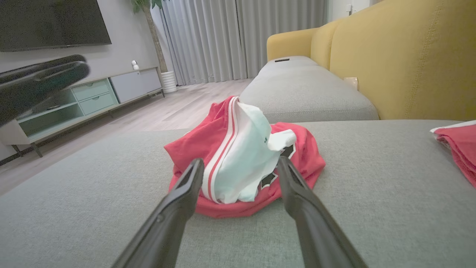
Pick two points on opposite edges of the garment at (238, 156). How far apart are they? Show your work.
Actual size ≈ 13.8 cm
Edge pixels: (214, 103), (262, 207)
Apparent size = √((262 − 214)² + (207 − 103)²) = 115 px
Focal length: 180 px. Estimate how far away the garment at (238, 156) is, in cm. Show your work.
Distance from the camera = focal length × actual size ÷ apparent size = 180 × 13.8 ÷ 115 = 21.6 cm
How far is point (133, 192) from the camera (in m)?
0.283
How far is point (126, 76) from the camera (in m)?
2.334
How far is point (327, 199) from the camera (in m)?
0.215
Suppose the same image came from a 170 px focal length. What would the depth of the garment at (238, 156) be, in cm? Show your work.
Distance from the camera = focal length × actual size ÷ apparent size = 170 × 13.8 ÷ 115 = 20.4 cm
